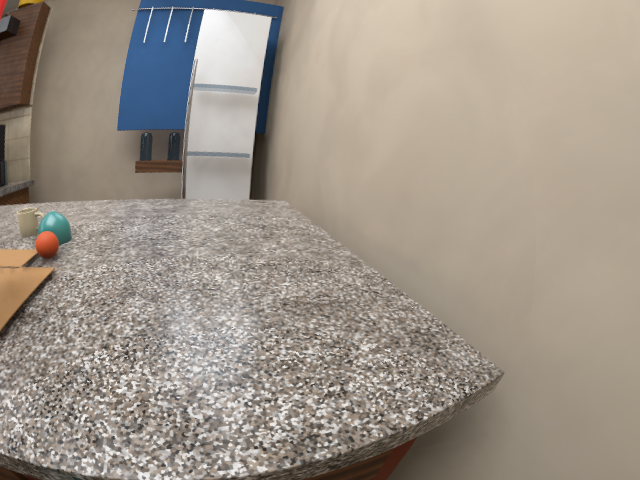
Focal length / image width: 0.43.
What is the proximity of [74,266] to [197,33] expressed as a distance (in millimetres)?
2249

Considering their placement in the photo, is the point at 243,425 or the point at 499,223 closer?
the point at 243,425

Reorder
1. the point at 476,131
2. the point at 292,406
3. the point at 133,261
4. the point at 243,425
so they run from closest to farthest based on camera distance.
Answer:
the point at 243,425
the point at 292,406
the point at 476,131
the point at 133,261

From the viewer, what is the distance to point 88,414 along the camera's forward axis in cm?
15.4

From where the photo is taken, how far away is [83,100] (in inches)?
68.98

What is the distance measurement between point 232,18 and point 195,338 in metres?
2.093

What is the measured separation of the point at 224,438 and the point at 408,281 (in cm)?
54.1

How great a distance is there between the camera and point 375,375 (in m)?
0.285

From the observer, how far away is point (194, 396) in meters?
0.220

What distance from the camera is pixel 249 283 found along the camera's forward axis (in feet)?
1.517

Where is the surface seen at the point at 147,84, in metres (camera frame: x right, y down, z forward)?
(-1.403, -1.265, 1.679)

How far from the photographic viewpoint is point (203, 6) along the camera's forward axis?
1.588 meters

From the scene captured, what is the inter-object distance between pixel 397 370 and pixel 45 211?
1.235m

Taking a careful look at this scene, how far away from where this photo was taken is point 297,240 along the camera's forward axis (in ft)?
2.353

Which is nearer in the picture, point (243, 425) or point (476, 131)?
point (243, 425)

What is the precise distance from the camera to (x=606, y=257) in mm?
224

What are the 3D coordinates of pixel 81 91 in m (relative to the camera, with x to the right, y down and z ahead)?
(-2.365, -1.473, 1.707)

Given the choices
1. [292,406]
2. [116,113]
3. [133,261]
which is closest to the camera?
[292,406]

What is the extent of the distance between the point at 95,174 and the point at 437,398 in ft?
10.192

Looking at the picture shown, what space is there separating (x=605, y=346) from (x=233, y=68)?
2164mm

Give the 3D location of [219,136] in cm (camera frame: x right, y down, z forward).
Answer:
(-69.6, -71.7, 172.8)

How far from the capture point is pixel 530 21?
264 millimetres

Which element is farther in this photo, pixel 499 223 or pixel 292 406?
pixel 499 223
